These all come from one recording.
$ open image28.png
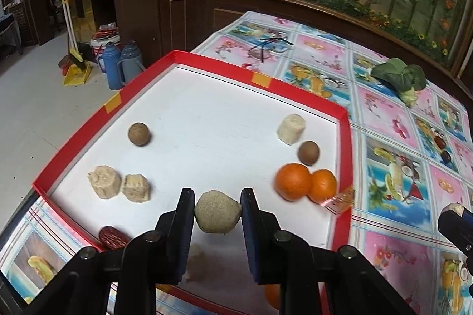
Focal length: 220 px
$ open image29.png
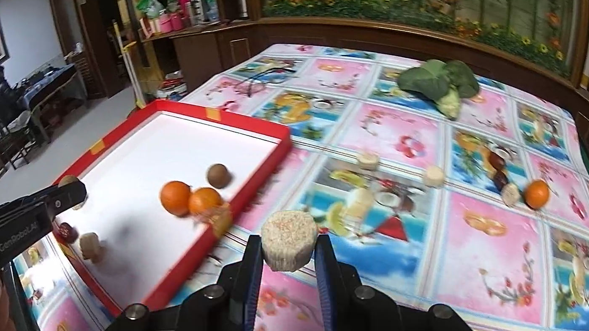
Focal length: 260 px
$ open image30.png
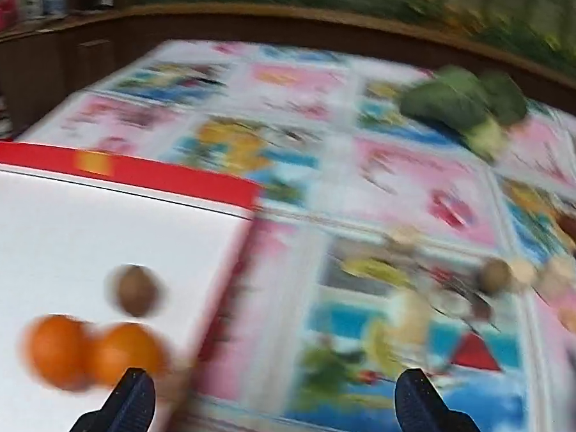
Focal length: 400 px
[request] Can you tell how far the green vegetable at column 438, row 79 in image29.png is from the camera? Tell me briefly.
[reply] Depth: 0.332m.
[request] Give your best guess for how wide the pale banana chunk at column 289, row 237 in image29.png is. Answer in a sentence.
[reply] I'd estimate 0.024m.
